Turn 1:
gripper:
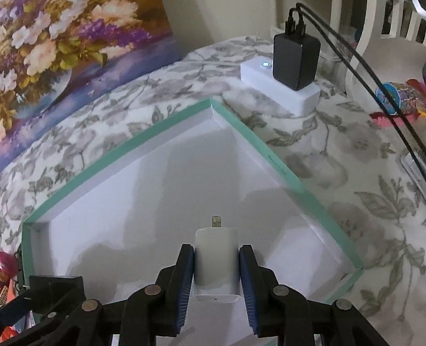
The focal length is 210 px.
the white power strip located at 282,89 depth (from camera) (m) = 0.24
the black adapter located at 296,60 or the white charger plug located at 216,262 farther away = black adapter
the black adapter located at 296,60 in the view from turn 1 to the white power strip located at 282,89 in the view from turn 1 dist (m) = 0.05
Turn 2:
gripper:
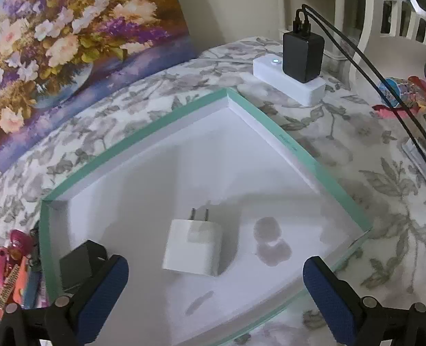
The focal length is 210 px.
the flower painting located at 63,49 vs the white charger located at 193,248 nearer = white charger
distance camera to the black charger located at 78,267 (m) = 0.15
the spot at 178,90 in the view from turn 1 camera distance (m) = 0.31
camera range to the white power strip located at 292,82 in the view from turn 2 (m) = 0.26
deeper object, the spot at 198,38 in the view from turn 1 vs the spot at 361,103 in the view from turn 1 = spot at 198,38 in the view from turn 1
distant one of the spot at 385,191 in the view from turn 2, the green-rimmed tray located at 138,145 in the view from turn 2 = green-rimmed tray located at 138,145 in the view from turn 2
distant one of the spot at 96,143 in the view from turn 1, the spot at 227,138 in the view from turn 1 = spot at 96,143 in the view from turn 1
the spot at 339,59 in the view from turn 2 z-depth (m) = 0.34
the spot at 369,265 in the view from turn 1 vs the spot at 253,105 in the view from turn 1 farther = spot at 253,105 in the view from turn 1
